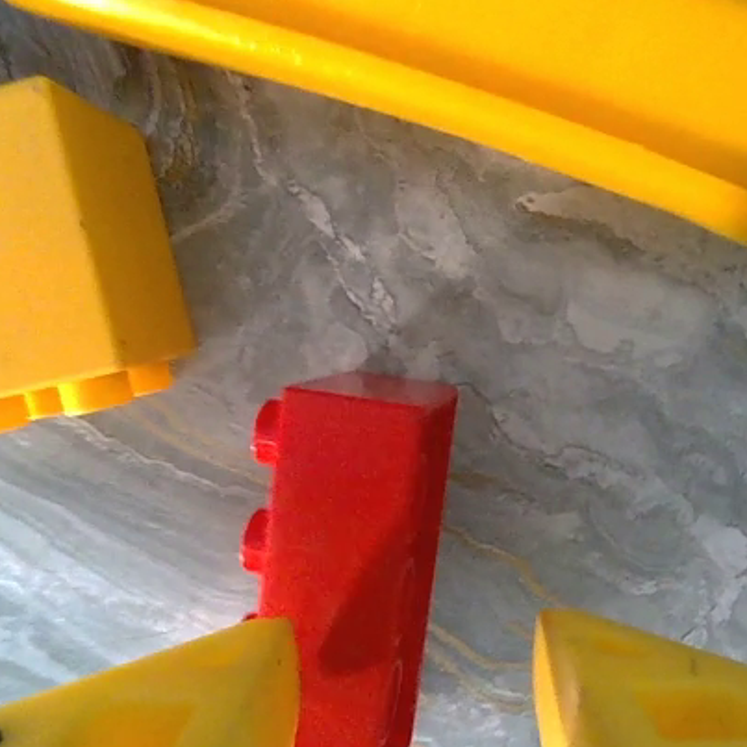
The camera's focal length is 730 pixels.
**Which is nearer the right edge of the frame, the red brick at [349, 560] or the yellow brick at [10, 245]? Return JSON.**
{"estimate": "the red brick"}

**If the yellow brick at [10, 245] were slid straight toward the red brick at [349, 560], would it move left or right across the image? Return JSON.**
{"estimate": "right"}

